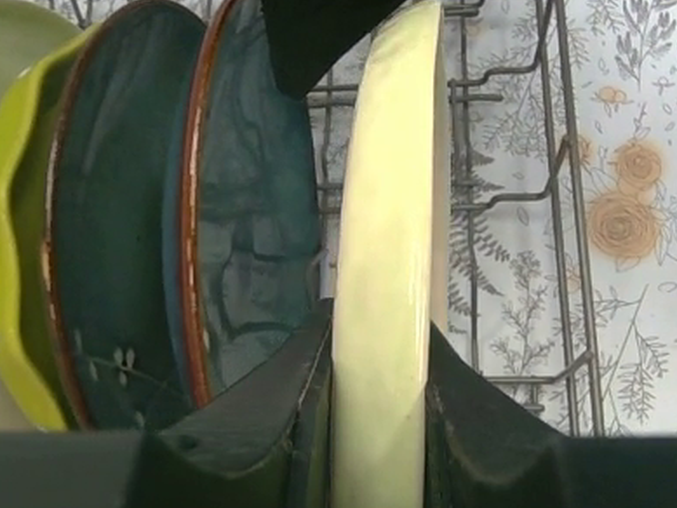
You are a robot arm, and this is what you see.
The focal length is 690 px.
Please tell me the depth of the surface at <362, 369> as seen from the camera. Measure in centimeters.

Close to 10.2 centimeters.

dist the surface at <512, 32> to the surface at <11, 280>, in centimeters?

Looks like 34.5 centimeters.

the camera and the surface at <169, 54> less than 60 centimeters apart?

yep

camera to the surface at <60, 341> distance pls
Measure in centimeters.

I'd say 21.0 centimeters.

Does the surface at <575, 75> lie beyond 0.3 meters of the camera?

yep

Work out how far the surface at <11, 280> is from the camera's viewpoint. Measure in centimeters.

Estimated at 22.7 centimeters.

